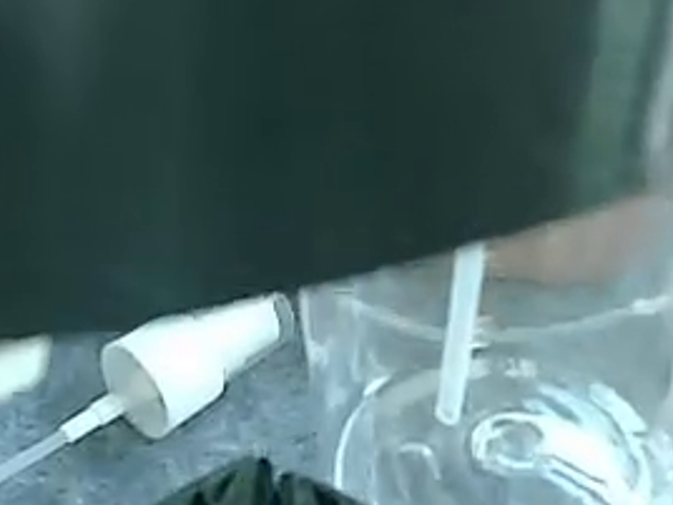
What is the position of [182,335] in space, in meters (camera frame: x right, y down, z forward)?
(-0.033, 0.018, 0.246)

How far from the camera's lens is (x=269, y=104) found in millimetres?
52

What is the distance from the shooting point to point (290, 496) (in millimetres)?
121

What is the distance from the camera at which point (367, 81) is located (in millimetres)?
53

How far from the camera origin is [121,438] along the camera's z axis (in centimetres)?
24.7

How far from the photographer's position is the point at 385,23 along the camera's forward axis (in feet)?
0.171

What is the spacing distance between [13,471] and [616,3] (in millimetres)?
204

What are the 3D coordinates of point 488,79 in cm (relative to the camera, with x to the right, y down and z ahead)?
(0.7, -0.8, 5.5)

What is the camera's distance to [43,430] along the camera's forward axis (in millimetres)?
246

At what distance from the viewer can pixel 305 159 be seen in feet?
0.177

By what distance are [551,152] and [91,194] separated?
2.3cm

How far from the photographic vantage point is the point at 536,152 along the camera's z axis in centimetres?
5.8

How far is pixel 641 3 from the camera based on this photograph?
0.191 feet

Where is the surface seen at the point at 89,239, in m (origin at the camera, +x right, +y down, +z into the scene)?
(-0.012, -0.001, 0.055)

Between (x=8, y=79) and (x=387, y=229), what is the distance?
19 mm
